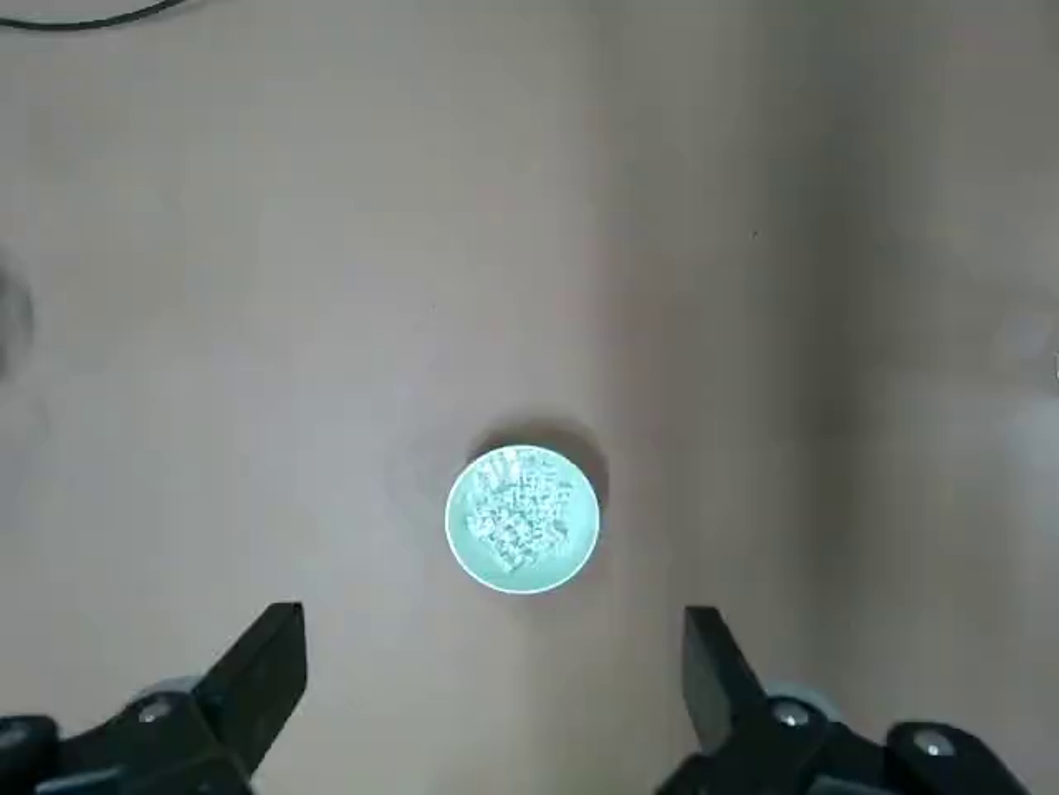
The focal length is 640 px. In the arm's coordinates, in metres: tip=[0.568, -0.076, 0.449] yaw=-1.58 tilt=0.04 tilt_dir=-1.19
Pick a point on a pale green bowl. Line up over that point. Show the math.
Pale green bowl: at (556, 567)
Spot straight below the gripper: (515, 406)
Gap right in the picture ≈ 0.036 m
Gap up in the picture ≈ -0.145 m
Picture right, in the arm's axes = (cos(yaw), sin(yaw)) = (cos(-1.58), sin(-1.58)) = (-0.009, -1.000)
Picture up, in the arm's axes = (-sin(yaw), cos(yaw)) = (1.000, -0.009)
Move = gap right × picture right + gap up × picture up = 0.036 × (-0.009, -1.000) + (-0.145) × (1.000, -0.009) = (-0.145, -0.035) m
Target = tip + move = (0.568, -0.076) + (-0.145, -0.035) = (0.423, -0.111) m
Distance to move = √((-0.145)² + (-0.035)²) = 0.149 m
Lined up before the move (within 0.02 m)? 0.149 ≥ 0.02, so no
